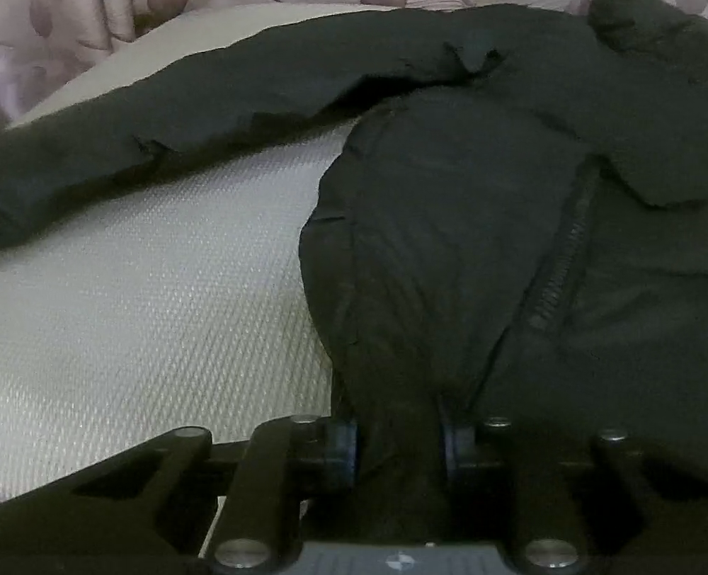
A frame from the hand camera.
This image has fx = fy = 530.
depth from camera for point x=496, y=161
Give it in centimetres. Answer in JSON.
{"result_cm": 24.8}
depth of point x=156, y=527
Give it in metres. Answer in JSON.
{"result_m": 0.066}
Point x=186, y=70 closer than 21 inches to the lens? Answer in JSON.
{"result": true}
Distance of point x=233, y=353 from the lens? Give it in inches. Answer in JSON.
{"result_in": 7.4}
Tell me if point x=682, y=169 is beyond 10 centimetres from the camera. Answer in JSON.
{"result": true}
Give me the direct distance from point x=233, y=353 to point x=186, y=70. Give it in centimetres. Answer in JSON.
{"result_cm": 20.1}
